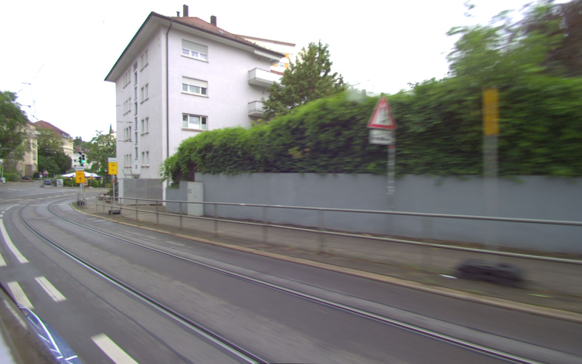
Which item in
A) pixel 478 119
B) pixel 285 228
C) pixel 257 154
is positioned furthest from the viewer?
pixel 257 154

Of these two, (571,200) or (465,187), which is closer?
(571,200)

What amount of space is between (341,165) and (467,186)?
3098 mm

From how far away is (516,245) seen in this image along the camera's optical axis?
19.1 feet

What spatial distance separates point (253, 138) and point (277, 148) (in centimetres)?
136

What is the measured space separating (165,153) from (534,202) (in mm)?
22391

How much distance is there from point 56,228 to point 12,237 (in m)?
2.42

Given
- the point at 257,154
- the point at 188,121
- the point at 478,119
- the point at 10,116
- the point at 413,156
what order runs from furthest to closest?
the point at 10,116 → the point at 188,121 → the point at 257,154 → the point at 413,156 → the point at 478,119

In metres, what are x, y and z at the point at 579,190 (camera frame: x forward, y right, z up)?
(5.23, 5.05, -0.15)

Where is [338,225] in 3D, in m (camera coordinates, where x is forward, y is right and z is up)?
(8.43, 1.45, -1.21)

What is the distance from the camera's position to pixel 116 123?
36789 mm

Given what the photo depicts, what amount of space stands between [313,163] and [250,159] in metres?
2.86

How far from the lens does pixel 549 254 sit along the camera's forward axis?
18.0 ft

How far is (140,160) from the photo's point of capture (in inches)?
1100

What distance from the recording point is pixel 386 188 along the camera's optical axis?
749cm

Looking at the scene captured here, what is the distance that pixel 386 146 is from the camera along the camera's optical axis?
7072mm

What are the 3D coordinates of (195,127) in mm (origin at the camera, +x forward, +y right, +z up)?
(24953, -7512, 4278)

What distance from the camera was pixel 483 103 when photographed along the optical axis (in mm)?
6036

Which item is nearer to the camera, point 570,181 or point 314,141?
point 570,181

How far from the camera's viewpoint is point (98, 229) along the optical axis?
11387 millimetres

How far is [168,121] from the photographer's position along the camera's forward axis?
76.0 feet

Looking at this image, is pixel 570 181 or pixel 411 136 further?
pixel 411 136

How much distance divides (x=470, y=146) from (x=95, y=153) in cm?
8965
